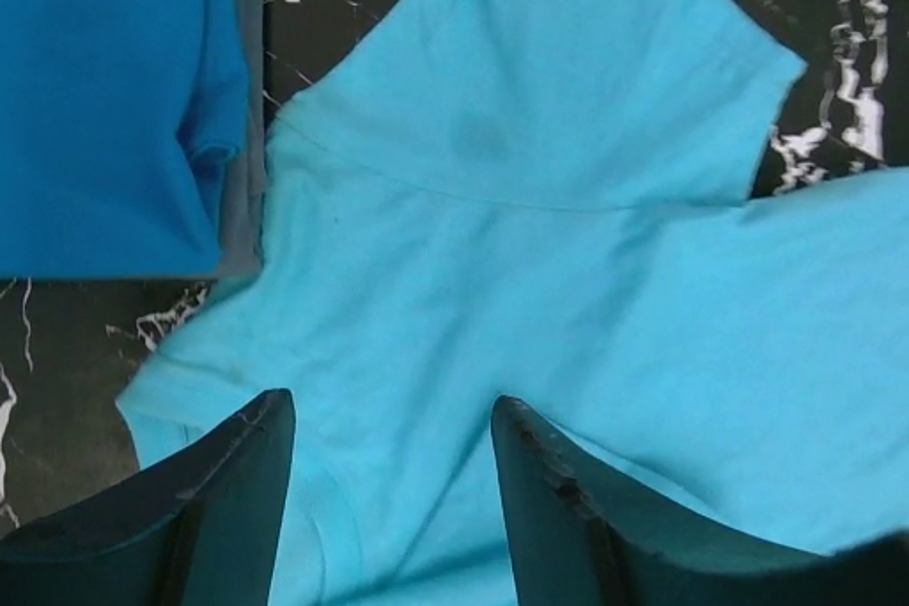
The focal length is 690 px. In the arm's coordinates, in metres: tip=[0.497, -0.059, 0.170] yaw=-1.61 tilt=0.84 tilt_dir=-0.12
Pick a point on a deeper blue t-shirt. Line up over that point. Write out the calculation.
Deeper blue t-shirt: pixel (38, 68)
Spot straight below the gripper: (362, 358)
Offset right in the picture ≈ -0.111 m
Offset up in the picture ≈ 0.100 m
Picture right, in the arm's axes = (cos(yaw), sin(yaw)) = (cos(-1.61), sin(-1.61)) = (-0.039, -0.999)
Picture up, in the arm's axes = (-sin(yaw), cos(yaw)) = (0.999, -0.039)
Move = offset right × picture right + offset up × picture up = -0.111 × (-0.039, -0.999) + 0.100 × (0.999, -0.039) = (0.104, 0.107) m
New position = tip + move = (0.497, -0.059) + (0.104, 0.107) = (0.601, 0.048) m
Distance to move = √(0.104² + 0.107²) = 0.149 m
Lined up to begin with (within 0.02 m)? 0.149 ≥ 0.02, so no
